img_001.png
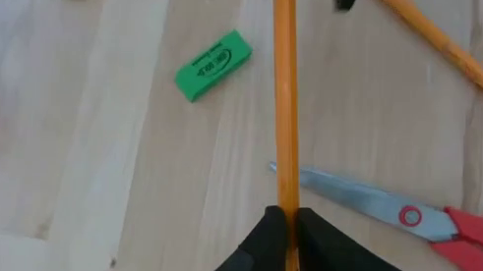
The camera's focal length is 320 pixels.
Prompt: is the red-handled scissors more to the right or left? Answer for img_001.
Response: right

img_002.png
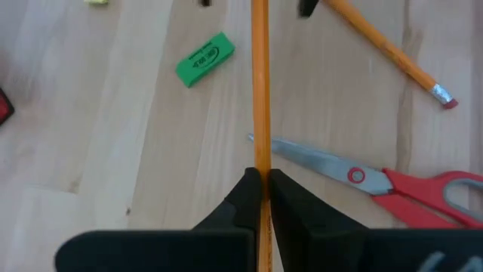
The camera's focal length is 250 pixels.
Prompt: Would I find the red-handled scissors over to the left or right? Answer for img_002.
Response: right

